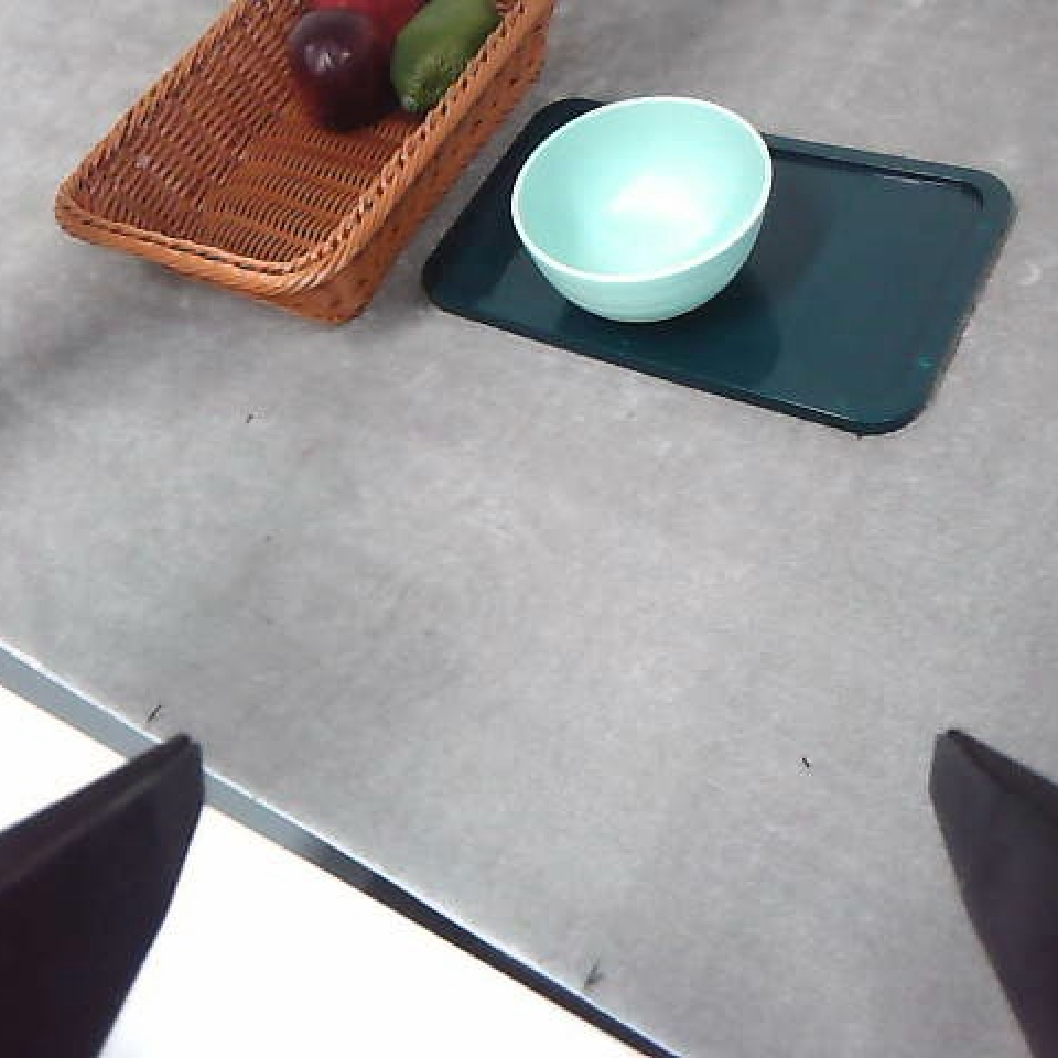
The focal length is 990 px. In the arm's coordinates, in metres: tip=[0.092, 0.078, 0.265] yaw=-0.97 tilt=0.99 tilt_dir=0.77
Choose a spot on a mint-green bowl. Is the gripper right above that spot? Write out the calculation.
Mint-green bowl: at (640, 203)
Where the gripper would land: (748, 1037)
Error right in the image ~ -0.015 m
Error up in the image ~ 0.375 m
Image right, in the arm's axes = (cos(yaw), sin(yaw)) = (cos(-0.97), sin(-0.97)) = (0.565, -0.825)
Image up, in the arm's axes = (-sin(yaw), cos(yaw)) = (0.825, 0.565)
Move = error right * image right + error up * image up = -0.015 * (0.565, -0.825) + 0.375 * (0.825, 0.565) = (0.301, 0.224) m
New position = tip + move = (0.092, 0.078) + (0.301, 0.224) = (0.393, 0.302) m
Length of the move = sqrt(0.301**2 + 0.224**2) = 0.375 m
Lined up (within 0.02 m)? 0.375 >= 0.02, so no
